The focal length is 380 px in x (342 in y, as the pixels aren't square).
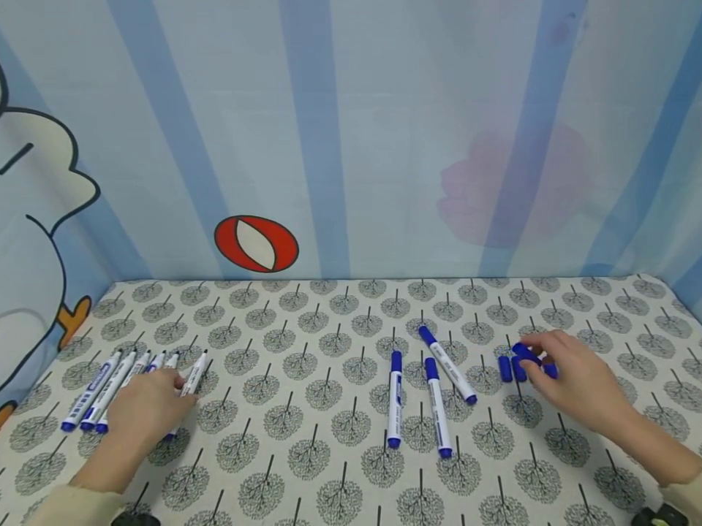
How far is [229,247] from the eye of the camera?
0.663 metres

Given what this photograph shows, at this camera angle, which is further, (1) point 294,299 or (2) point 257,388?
(1) point 294,299

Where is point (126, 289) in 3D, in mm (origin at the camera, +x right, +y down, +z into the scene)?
(-396, 52, 694)

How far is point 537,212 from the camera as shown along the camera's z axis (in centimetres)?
58.1

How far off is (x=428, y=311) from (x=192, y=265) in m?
0.427

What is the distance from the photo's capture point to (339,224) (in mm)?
617

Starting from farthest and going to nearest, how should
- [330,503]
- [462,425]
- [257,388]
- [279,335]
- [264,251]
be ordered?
1. [264,251]
2. [279,335]
3. [257,388]
4. [462,425]
5. [330,503]

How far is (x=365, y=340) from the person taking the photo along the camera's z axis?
0.587 m

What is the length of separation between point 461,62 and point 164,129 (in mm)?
389

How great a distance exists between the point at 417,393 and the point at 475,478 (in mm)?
126

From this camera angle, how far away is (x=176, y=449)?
47.0 cm

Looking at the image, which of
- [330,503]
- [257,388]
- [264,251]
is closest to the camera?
[330,503]

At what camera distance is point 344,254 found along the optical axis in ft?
2.171

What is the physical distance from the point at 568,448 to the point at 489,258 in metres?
0.336

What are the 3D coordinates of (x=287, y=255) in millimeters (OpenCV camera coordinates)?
(-110, -14, 667)

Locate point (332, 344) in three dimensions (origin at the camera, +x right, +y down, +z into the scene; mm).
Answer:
(-27, 138, 583)

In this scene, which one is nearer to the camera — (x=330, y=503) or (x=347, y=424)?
(x=330, y=503)

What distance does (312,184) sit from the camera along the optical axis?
0.562 meters

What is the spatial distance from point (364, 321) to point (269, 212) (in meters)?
0.245

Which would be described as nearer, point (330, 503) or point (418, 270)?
point (330, 503)

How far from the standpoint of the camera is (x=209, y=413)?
19.81 inches

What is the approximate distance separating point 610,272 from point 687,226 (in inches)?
5.45

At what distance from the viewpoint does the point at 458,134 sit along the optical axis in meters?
0.497
